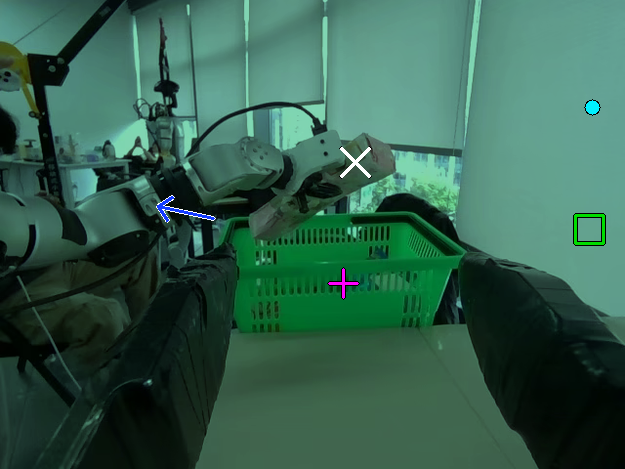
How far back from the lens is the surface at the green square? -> 0.799 m.
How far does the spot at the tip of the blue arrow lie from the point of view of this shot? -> 0.399 m.
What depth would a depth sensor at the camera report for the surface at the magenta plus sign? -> 0.591 m.
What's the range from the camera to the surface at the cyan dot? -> 0.794 m.
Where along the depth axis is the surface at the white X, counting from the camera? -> 0.473 m.
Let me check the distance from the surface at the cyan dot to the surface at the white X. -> 0.649 m.
